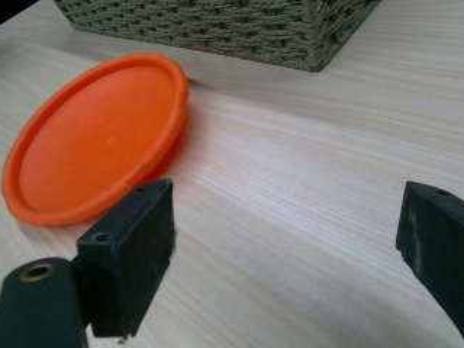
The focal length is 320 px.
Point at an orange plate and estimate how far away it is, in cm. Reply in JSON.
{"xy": [96, 138], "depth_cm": 24.1}
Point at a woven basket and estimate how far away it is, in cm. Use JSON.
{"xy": [287, 32], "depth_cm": 21.2}
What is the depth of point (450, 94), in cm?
17.8
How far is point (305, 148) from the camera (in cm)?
18.3
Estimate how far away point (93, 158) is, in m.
0.23
